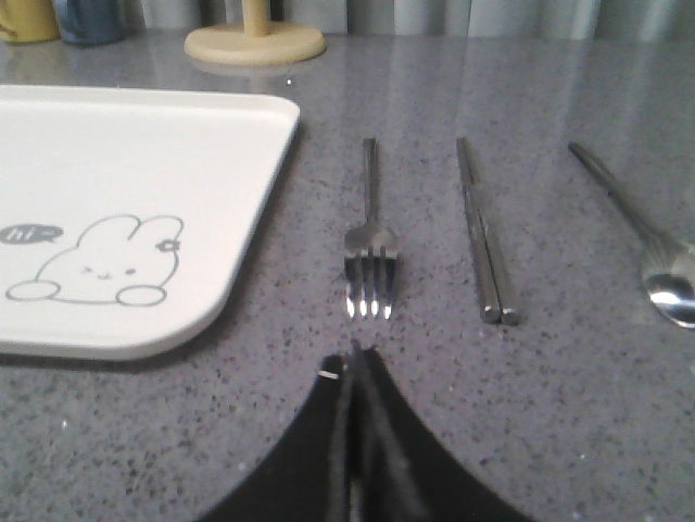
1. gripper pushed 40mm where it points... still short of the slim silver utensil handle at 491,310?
yep
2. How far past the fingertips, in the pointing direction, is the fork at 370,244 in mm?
About 134mm.
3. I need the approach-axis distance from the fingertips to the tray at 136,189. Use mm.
Looks like 198mm.
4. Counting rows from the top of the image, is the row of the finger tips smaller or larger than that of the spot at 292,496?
The row number is smaller for the finger tips.
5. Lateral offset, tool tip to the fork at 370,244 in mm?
From here, 8mm right.
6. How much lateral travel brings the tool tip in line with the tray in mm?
122mm left, more or less.
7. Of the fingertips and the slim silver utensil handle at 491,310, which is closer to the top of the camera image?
The slim silver utensil handle at 491,310 is closer to the top edge than the fingertips.
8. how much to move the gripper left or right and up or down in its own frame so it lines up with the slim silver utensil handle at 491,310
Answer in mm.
It's 55mm right and 28mm down in the gripper's frame.
